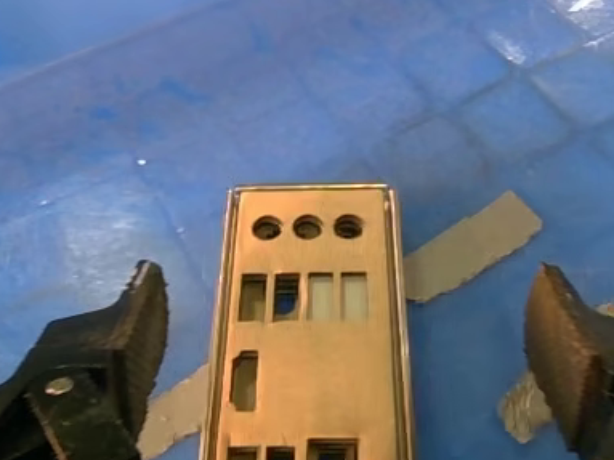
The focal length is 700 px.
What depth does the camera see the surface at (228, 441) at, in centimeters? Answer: Seen from the camera, the surface at (228, 441) lies at a depth of 15.9 cm.
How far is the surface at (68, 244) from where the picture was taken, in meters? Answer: The surface at (68, 244) is at a depth of 0.222 m.
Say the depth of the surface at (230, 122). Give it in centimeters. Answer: The z-distance from the camera to the surface at (230, 122) is 24.7 cm.
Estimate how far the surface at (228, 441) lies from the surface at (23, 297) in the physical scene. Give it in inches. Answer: In the real scene, the surface at (23, 297) and the surface at (228, 441) are separated by 3.5 in, point to point.
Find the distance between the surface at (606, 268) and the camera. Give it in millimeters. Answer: From the viewpoint of this photo, the surface at (606, 268) is 194 mm away.
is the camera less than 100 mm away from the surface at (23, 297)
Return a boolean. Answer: False
